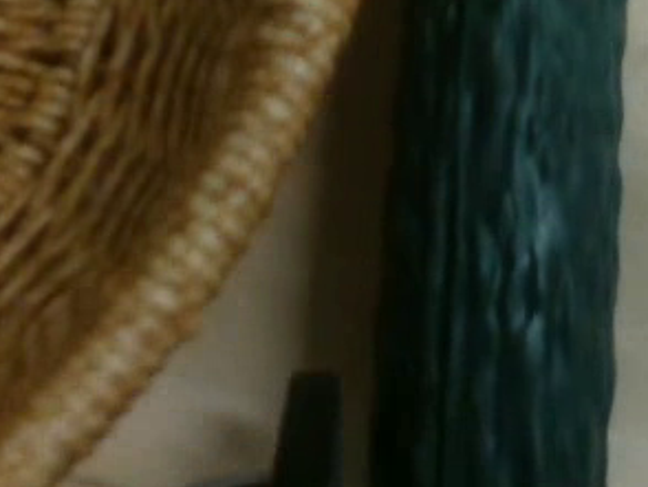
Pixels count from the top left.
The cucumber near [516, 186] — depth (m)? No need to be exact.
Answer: 0.18
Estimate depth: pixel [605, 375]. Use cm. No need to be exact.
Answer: 18
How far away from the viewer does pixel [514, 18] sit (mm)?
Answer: 179
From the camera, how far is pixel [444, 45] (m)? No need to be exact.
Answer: 0.18
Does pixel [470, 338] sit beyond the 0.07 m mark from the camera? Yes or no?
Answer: Yes
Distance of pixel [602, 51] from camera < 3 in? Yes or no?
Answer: No
